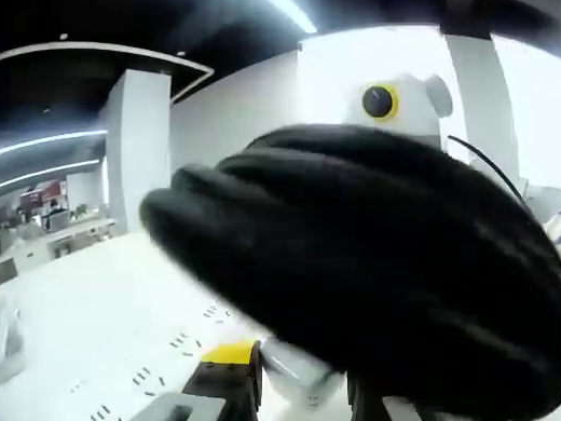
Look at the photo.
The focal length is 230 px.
Which object lies further away from the lens, pixel column 117, row 283 or the point at column 147, row 379?
Answer: pixel column 117, row 283
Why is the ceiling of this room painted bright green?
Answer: The ceiling is not bright green; it is dark, with white linear lights.
Can you tell if pixel column 325, row 383 is closer to the camera than pixel column 147, row 174?
Answer: yes
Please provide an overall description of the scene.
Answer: A gripper is positioned over a white tabletop in a bright indoor space, with a large, blurred black shape obscuring much of the view. Behind it are white walls, a pillar and a white device bearing a yellow-ringed black knob or lens. The dark ceiling carries linear lights, and further work surfaces are visible in the background at the left.
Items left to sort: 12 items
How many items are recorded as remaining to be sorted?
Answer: 12 items
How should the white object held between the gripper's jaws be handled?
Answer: It should be held with a steady, moderate grip so that it neither slips nor is crushed.
What is the distance between the camera and the point at column 293, row 368 in meters? Digits only.
Answer: 0.080
